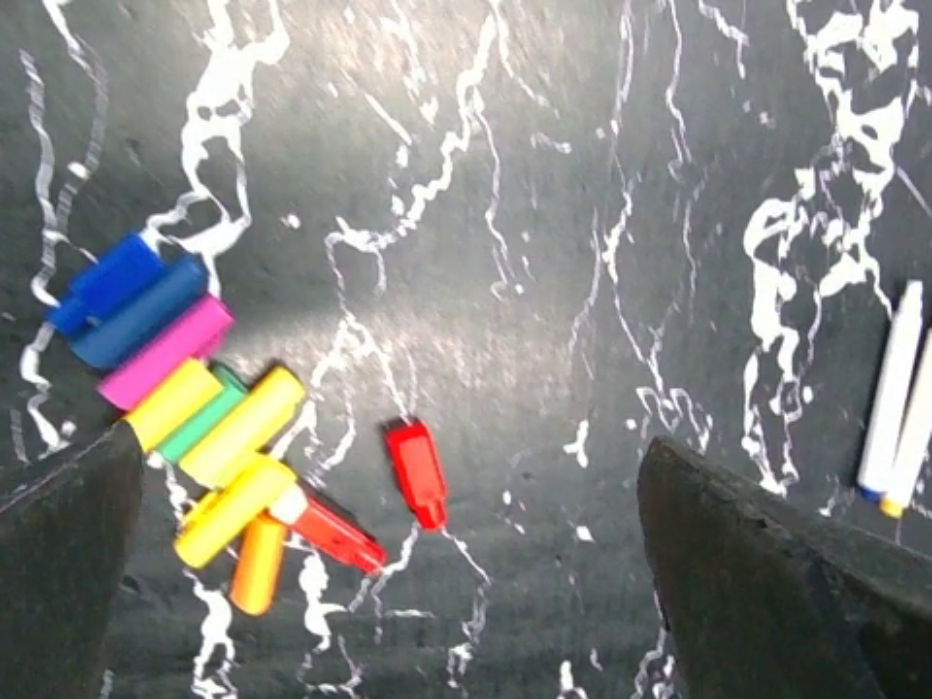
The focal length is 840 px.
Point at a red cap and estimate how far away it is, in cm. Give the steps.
Location: (408, 439)
Endpoints: (404, 423), (436, 527)
Size in the image = √((436 − 404)² + (527 − 423)²) = 109 px
True size ≈ 3.7 cm
Depth = focal length × true size / size in the image = 840 × 3.7 / 109 = 28.5 cm
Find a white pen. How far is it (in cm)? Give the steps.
Location: (905, 321)
Endpoints: (870, 499), (914, 280)
Size in the image = √((914 − 870)² + (499 − 280)²) = 223 px
True size ≈ 8.4 cm
Depth = focal length × true size / size in the image = 840 × 8.4 / 223 = 31.6 cm
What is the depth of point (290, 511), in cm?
26.0
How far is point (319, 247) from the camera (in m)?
0.253
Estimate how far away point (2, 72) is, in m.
0.221
